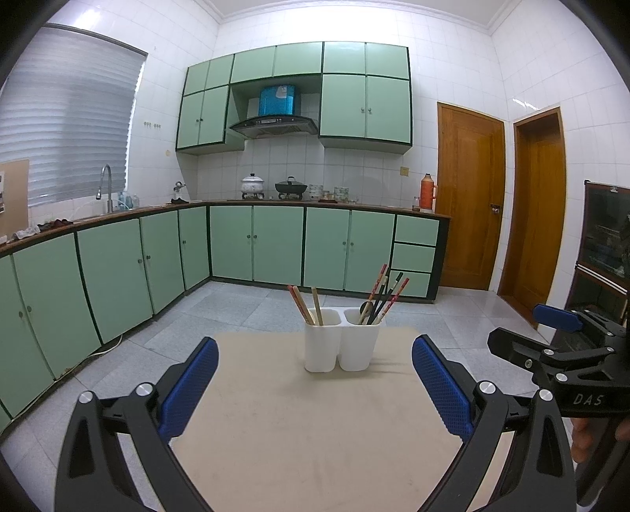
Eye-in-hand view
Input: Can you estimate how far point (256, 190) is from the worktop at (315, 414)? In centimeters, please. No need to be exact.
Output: 214 centimeters
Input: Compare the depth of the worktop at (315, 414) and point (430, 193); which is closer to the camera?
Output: the worktop at (315, 414)
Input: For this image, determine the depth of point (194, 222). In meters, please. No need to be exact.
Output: 1.90 meters
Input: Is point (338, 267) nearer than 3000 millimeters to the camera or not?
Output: yes
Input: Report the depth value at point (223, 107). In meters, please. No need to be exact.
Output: 1.85 meters
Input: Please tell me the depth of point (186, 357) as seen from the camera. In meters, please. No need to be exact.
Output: 1.16 meters
